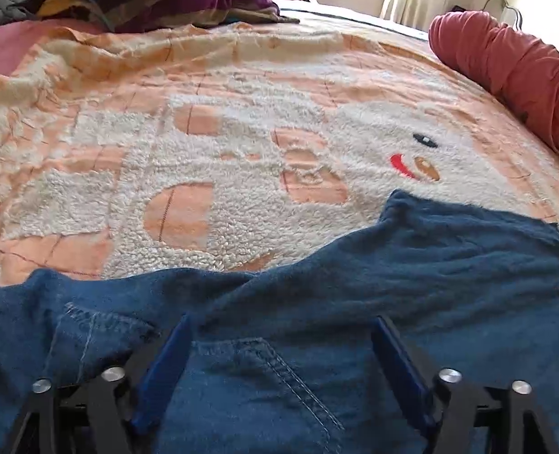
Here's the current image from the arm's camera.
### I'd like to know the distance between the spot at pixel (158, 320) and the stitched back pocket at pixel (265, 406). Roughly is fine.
Around 2 in, point to point.

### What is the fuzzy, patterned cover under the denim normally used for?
It looks like a soft cover or blanket, normally used to make a bed or couch comfortable and protect it.

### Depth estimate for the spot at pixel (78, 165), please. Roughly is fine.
I'd say 7 in.

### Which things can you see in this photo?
There is blue denim with stitching, a fuzzy orange and cream cover, a red cushion-like roll, some dark patterned fabric at the back, and two black gripper fingers.

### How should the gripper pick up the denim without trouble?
Pinch a raised fold of the denim gently and lift it slowly, taking care not to grab the cover underneath.

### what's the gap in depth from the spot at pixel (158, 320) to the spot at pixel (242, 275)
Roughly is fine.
That's about 1 in.

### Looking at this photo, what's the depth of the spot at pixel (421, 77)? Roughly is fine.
Close to 18 in.

